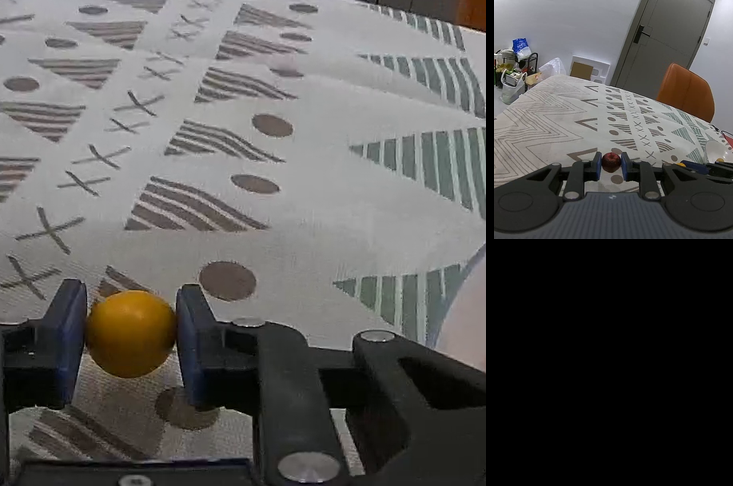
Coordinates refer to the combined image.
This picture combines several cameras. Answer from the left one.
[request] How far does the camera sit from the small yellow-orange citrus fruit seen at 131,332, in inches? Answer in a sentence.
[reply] The small yellow-orange citrus fruit seen at 131,332 has a depth from the camera of 4.8 inches.
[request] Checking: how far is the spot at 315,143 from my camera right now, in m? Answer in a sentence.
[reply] The z-distance from the camera to the spot at 315,143 is 0.259 meters.
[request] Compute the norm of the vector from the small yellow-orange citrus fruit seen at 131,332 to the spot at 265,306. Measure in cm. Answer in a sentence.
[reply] Measured point to point, the small yellow-orange citrus fruit seen at 131,332 and the spot at 265,306 are 7.7 centimeters apart.
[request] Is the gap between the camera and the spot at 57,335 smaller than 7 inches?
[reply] yes
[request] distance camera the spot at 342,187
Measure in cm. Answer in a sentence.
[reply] From where the picture was taken, the spot at 342,187 is about 23.9 centimeters away.
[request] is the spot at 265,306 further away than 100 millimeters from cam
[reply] yes
